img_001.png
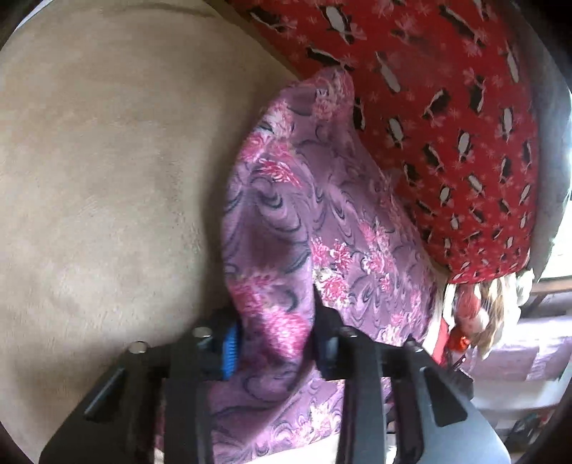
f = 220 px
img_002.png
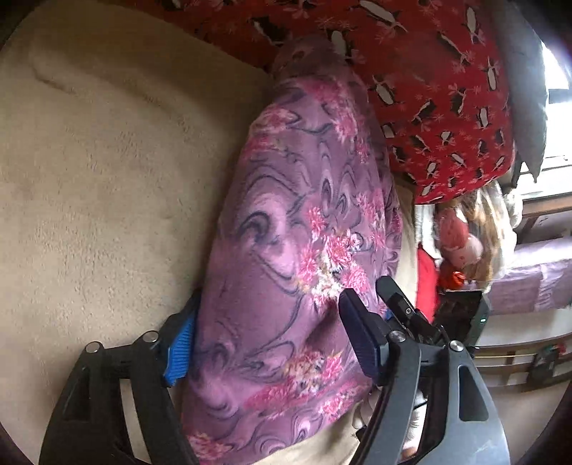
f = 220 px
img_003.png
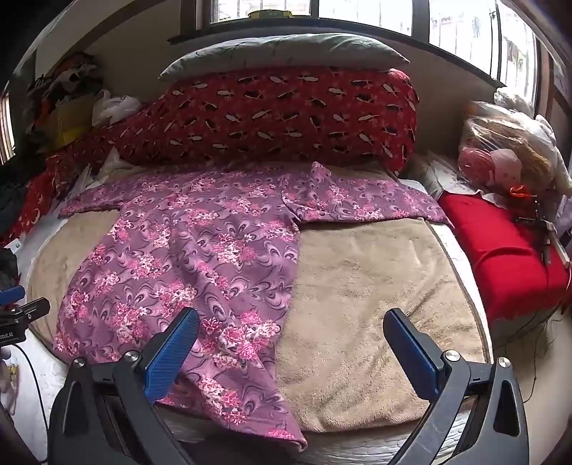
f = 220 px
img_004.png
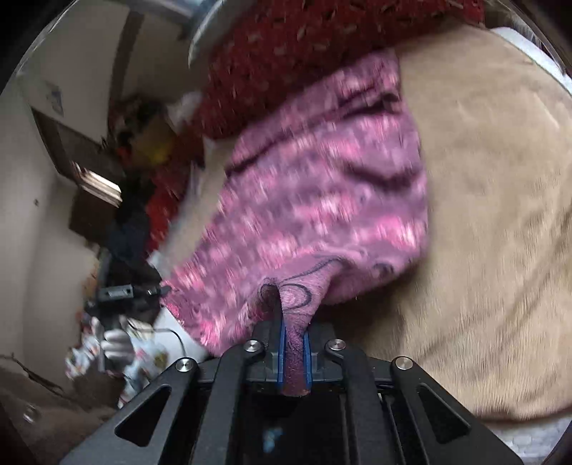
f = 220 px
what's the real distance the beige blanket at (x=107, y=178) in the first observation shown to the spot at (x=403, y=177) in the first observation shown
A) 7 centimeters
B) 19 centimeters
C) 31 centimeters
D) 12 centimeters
C)
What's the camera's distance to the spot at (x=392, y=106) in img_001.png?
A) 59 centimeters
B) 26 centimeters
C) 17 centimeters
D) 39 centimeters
C)
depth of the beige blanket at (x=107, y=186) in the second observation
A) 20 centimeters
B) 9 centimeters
B)
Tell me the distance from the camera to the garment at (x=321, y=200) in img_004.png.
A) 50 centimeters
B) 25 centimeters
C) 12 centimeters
B)
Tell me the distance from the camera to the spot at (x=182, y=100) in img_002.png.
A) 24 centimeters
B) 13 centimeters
B)
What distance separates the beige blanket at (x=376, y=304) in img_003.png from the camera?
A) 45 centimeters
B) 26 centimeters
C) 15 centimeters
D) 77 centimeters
B)
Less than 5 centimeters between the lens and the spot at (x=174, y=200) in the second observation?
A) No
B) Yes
A)
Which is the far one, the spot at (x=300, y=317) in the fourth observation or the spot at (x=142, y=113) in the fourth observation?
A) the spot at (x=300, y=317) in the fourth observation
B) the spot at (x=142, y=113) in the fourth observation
B)
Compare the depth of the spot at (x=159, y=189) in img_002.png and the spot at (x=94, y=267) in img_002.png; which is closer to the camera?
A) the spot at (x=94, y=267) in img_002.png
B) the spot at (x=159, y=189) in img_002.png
A)
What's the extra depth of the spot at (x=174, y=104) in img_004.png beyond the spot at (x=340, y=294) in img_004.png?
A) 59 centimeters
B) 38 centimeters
A)
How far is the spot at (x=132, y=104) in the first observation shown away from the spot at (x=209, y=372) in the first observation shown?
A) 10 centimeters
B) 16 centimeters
B)
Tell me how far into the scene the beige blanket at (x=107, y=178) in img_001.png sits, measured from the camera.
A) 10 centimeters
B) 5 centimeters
A)
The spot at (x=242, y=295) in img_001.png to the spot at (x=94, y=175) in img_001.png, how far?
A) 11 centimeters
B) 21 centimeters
A)
